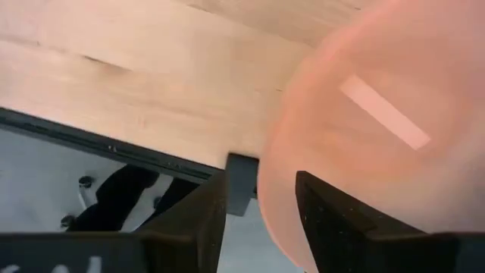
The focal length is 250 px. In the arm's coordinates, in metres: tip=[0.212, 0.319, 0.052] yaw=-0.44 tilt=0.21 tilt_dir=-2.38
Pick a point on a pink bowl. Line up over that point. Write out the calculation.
Pink bowl: at (364, 129)
Spot straight below the gripper: (264, 116)
Gap right in the picture ~ 0.066 m
Gap up in the picture ~ -0.007 m
Picture right, in the arm's axes = (cos(yaw), sin(yaw)) = (cos(-0.44), sin(-0.44)) = (0.905, -0.426)
Picture up, in the arm's axes = (-sin(yaw), cos(yaw)) = (0.426, 0.905)
Move = gap right * picture right + gap up * picture up = 0.066 * (0.905, -0.426) + (-0.007) * (0.426, 0.905) = (0.057, -0.034) m
Target = tip + move = (0.212, 0.319) + (0.057, -0.034) = (0.269, 0.285) m
Length of the move = sqrt(0.057**2 + (-0.034)**2) = 0.066 m
Lined up already (within 0.02 m)? 0.066 >= 0.02, so no
